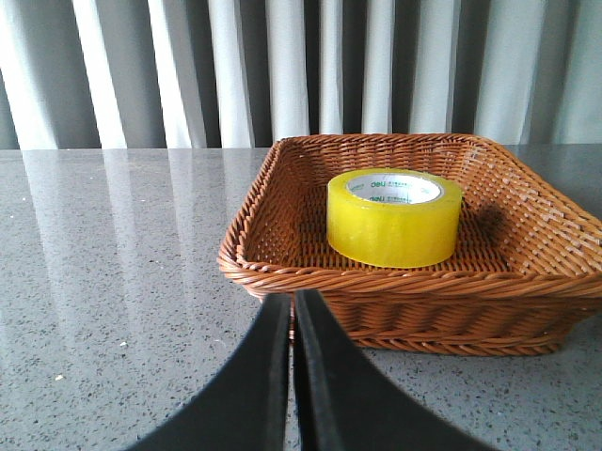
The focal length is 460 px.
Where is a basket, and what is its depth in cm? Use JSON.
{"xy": [521, 277], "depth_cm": 24.0}
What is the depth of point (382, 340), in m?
0.28
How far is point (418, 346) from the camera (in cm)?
28.3
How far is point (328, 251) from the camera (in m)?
0.40
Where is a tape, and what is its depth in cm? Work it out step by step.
Pixel: (393, 218)
Edge pixels: (327, 216), (458, 219)
Apparent span = sqrt((458 - 327)**2 + (219 - 216)**2) = 131 px
Real span ~ 10.5 cm
Distance from the camera = focal length * real span / apparent span = 460 * 10.5 / 131 = 36.9 cm
